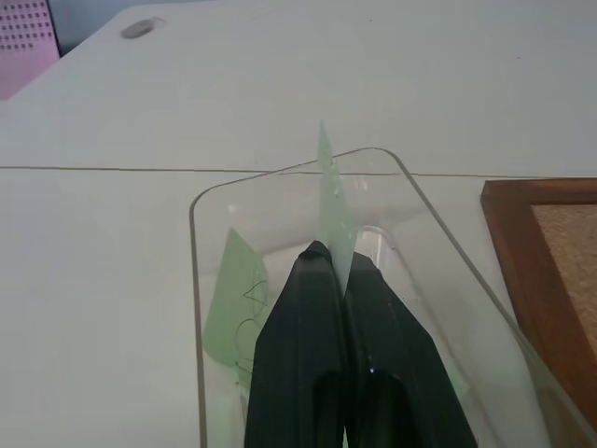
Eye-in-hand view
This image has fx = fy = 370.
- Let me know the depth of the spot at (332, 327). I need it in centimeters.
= 6.5
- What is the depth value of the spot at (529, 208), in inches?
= 7.9
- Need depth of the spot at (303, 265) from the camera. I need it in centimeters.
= 8.0
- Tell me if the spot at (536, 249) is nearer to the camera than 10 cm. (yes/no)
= No
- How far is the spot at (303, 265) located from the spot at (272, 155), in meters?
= 0.204
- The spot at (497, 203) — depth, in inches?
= 8.1
